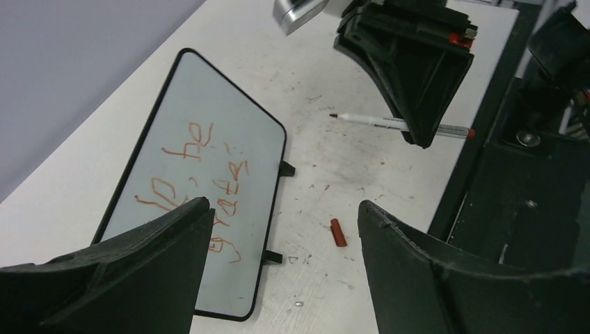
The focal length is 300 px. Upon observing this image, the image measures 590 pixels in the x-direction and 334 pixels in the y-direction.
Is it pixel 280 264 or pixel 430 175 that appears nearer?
pixel 280 264

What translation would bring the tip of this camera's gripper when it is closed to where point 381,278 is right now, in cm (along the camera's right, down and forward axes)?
(3.7, 2.1, -4.3)

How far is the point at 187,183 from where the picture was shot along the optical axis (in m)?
0.342

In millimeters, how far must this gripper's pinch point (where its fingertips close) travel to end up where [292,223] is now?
311

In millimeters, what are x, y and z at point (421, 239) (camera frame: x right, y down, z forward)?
(40, 21, 93)

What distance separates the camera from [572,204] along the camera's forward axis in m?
0.397

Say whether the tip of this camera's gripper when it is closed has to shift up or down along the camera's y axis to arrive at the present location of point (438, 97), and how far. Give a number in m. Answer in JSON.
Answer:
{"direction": "up", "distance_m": 0.078}

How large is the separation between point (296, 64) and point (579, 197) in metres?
0.503

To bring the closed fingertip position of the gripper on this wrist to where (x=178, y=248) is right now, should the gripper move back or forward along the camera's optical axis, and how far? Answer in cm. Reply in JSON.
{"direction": "back", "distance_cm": 4.3}

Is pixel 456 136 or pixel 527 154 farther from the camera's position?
pixel 527 154

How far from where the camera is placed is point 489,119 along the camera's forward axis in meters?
0.480

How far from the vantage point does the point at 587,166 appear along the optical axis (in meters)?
0.417

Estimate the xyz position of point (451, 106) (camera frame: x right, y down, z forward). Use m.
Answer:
(0.266, -0.108, 0.505)

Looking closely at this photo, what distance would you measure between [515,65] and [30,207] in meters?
0.917

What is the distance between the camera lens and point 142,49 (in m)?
0.711

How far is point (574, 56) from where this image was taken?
0.356m

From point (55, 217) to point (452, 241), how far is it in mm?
656

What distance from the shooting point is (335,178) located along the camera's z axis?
18.78 inches

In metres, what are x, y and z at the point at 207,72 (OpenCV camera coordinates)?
(-0.112, -0.129, 0.393)

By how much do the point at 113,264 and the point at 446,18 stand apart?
0.256 meters

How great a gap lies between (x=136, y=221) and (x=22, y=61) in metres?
0.477

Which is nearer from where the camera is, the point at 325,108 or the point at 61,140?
the point at 325,108

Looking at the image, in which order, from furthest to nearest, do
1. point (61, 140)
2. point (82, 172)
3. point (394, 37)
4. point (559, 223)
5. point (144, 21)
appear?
point (144, 21) > point (61, 140) > point (82, 172) > point (559, 223) > point (394, 37)

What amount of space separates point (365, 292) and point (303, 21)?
328 mm

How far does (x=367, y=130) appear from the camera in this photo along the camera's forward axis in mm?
510

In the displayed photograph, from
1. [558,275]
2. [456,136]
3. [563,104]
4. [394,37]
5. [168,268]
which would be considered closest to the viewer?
[558,275]

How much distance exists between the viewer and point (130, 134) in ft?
1.970
